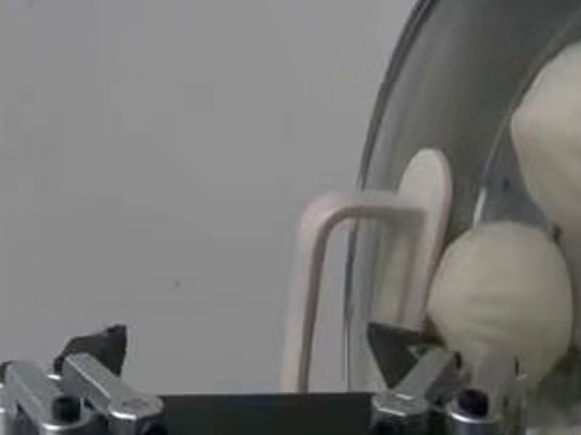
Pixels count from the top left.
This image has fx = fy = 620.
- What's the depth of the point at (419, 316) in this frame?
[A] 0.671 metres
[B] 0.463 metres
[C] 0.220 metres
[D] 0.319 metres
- D
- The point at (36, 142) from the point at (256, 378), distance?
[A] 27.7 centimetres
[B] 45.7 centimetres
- A
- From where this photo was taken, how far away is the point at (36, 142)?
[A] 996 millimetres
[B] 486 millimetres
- B
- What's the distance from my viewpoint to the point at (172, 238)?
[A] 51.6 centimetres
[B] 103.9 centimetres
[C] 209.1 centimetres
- A
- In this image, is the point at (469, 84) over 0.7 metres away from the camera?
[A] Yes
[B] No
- B
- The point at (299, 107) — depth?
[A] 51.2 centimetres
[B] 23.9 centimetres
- A
